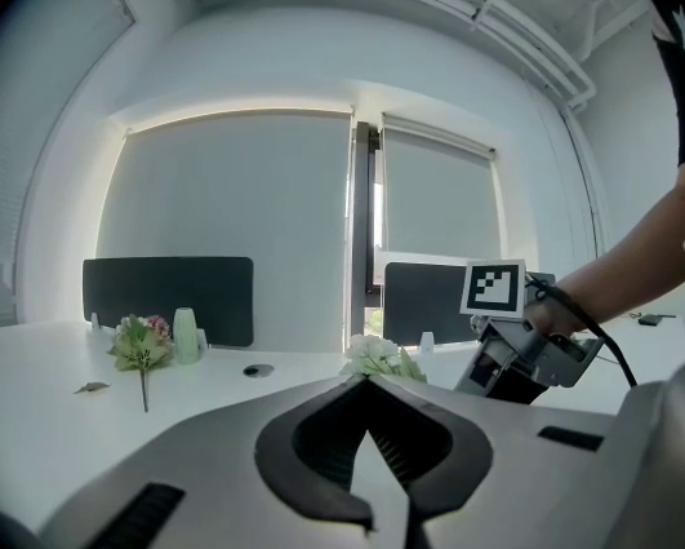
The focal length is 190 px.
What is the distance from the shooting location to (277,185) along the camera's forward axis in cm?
68.1

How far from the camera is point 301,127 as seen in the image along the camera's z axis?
2.308 ft

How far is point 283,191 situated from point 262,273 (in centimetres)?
30.3

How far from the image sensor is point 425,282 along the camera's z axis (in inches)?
19.76

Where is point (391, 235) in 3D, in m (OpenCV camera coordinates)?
(0.196, -0.158, 0.763)

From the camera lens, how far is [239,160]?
672 mm

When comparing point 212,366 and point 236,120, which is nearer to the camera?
point 212,366

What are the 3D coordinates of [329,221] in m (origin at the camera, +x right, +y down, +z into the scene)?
(-0.048, -0.191, 0.692)

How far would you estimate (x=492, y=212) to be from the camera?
82.9 cm

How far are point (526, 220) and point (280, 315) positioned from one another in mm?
1155

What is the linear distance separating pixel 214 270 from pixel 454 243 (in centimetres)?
91.0

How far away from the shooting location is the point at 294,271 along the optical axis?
66.9cm

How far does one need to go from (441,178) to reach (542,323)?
2.918 ft

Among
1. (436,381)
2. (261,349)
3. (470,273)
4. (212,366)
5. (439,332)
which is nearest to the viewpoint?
(470,273)

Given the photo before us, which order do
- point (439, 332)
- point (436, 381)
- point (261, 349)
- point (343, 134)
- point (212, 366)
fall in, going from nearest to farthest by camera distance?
1. point (436, 381)
2. point (212, 366)
3. point (439, 332)
4. point (261, 349)
5. point (343, 134)

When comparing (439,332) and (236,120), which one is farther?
(236,120)

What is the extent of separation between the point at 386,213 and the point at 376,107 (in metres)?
0.514

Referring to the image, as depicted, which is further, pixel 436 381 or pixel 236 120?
pixel 236 120

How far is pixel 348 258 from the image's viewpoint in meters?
0.785

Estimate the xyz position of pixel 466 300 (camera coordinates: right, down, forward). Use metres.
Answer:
(0.134, 0.028, 0.185)

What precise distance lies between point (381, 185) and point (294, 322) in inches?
25.75

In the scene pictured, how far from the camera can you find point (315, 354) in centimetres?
49.5

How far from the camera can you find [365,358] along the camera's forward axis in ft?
0.825
